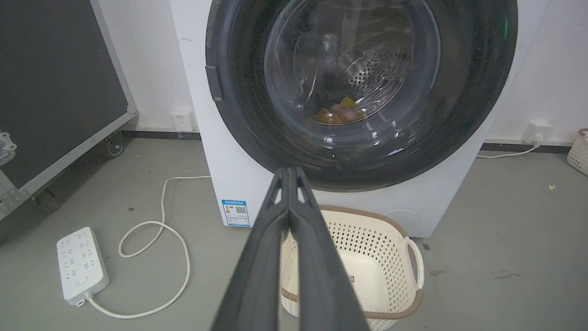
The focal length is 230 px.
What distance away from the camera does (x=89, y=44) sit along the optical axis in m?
0.82

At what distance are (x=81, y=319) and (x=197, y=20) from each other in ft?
2.36

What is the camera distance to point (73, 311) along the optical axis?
51.5 cm

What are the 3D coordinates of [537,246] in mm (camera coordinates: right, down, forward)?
(747, 263, 641)

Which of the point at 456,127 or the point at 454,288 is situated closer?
the point at 456,127

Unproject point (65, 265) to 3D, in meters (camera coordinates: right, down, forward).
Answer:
(-0.626, 0.289, 0.584)

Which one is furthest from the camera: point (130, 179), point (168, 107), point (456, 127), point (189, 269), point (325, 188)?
point (168, 107)

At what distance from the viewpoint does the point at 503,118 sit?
967mm

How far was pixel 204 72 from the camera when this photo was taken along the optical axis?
1.379ft

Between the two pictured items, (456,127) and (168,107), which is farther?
(168,107)

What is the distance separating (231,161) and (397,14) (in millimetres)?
437

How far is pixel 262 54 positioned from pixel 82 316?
2.404 ft

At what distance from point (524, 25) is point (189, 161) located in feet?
3.66

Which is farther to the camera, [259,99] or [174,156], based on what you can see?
[174,156]

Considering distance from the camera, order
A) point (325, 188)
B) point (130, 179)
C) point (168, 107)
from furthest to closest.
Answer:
point (168, 107)
point (130, 179)
point (325, 188)

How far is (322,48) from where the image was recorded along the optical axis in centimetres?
41.6

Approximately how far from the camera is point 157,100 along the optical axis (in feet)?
3.52

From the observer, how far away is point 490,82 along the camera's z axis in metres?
0.35

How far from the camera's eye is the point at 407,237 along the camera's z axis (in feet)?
1.64

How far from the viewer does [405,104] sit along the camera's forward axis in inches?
17.38

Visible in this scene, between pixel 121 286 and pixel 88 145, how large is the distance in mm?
603

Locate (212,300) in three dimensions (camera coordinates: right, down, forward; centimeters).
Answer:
(-19.4, 34.2, 53.9)

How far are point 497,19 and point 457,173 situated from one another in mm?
321
